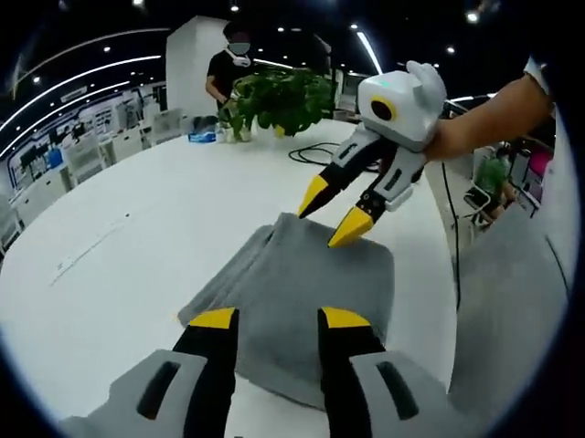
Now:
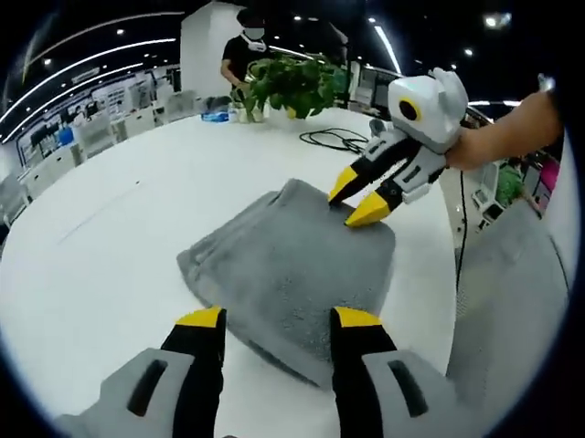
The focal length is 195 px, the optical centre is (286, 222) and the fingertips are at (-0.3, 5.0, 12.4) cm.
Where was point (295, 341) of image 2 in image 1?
[295, 372]
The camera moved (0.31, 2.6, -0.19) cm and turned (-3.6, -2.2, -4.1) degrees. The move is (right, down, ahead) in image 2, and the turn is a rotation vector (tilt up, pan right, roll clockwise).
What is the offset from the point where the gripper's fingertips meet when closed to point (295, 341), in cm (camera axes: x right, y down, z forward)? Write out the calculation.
Same point in image 1: (295, 372)
Lens distortion: too large to triangulate
Depth by eye ~ 13.1 cm
Right of the camera ~ 0.7 cm
Down from the camera ~ 9.3 cm
Offset = (right, down, depth) - fingertips = (0.7, 9.3, 13.1) - (-0.3, 5.0, 12.4) = (1.0, 4.3, 0.7) cm
Would closing now pinch that exact spot? no
